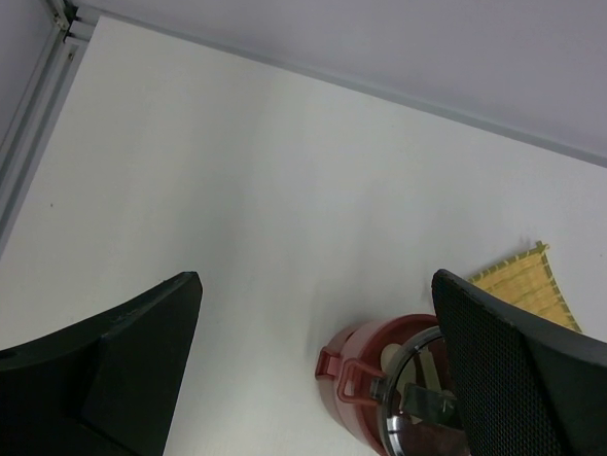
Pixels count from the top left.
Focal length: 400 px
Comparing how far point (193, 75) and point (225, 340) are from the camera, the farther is point (193, 75).
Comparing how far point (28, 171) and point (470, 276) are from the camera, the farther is point (470, 276).
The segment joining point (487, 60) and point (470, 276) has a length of 317 mm.
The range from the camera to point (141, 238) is 527 mm.
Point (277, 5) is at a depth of 543 mm.
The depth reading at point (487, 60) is 564 mm.
